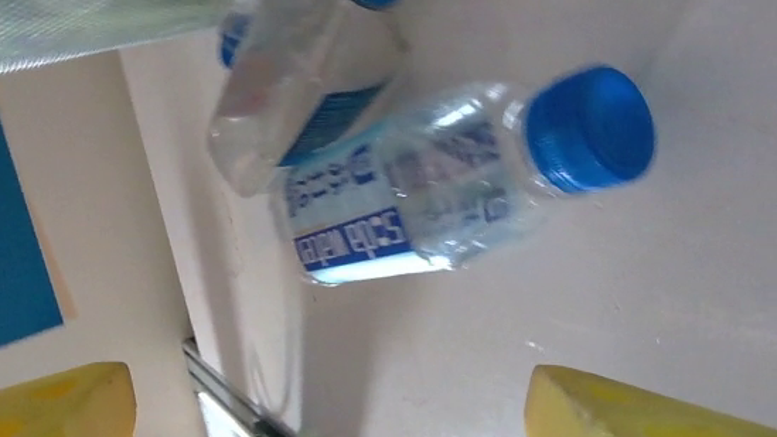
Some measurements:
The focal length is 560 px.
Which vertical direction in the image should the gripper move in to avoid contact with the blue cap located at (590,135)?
Down.
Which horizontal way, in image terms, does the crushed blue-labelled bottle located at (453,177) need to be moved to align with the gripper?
Left.
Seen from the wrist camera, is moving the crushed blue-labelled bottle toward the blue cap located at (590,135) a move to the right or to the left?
Right.
